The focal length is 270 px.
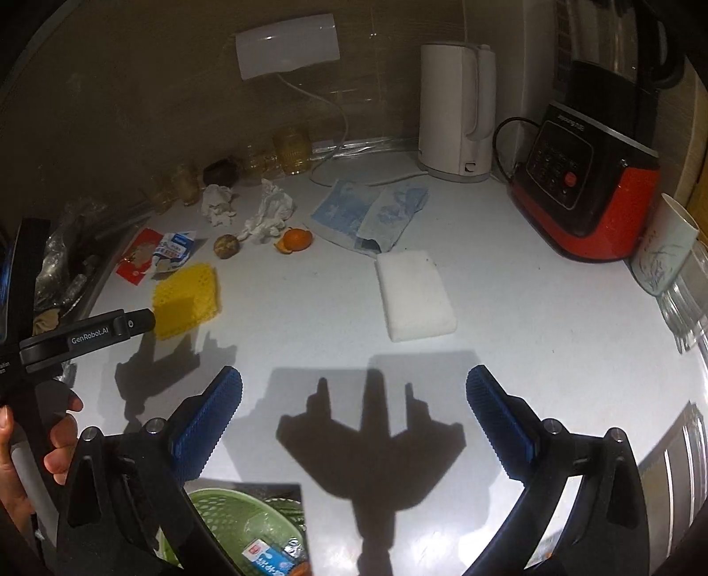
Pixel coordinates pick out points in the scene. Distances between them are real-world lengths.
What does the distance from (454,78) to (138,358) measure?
1.908 ft

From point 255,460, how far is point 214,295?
0.189 metres

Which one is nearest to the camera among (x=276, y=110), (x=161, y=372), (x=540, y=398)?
(x=540, y=398)

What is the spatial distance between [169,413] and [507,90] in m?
0.659

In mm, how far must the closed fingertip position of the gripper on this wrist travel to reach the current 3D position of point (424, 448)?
106

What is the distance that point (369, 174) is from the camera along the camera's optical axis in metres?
0.473

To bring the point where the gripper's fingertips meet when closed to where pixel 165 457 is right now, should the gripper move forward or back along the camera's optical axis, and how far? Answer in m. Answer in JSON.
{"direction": "back", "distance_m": 0.078}

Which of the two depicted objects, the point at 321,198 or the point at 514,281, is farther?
the point at 321,198

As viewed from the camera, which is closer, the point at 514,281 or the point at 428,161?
the point at 514,281

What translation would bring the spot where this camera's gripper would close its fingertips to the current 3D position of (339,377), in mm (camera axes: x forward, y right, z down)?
(93, -13, 36)

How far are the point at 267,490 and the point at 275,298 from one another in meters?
0.195

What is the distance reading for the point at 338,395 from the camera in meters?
0.212

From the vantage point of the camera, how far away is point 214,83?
375 mm

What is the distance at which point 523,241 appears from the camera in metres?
0.312

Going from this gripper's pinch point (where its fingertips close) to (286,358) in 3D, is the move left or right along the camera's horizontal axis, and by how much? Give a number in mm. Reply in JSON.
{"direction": "left", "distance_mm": 62}

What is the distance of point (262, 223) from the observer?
1.128 feet

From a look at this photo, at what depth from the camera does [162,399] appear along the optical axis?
0.213 meters

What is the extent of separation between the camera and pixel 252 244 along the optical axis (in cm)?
36.2

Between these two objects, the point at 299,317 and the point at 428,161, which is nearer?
the point at 299,317

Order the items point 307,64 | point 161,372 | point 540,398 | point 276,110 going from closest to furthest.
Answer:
1. point 540,398
2. point 161,372
3. point 307,64
4. point 276,110

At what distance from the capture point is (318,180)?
47.2cm

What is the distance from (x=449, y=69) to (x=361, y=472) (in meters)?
0.503

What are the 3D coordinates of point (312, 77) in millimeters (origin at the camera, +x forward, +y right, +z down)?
(409, -81, -421)

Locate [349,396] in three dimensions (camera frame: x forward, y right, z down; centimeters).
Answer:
(21.0, -0.3, 8.5)

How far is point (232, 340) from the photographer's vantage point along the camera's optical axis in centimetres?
25.7

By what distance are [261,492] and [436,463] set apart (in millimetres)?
135

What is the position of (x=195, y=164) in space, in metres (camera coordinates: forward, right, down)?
(0.459, -0.333, -0.269)
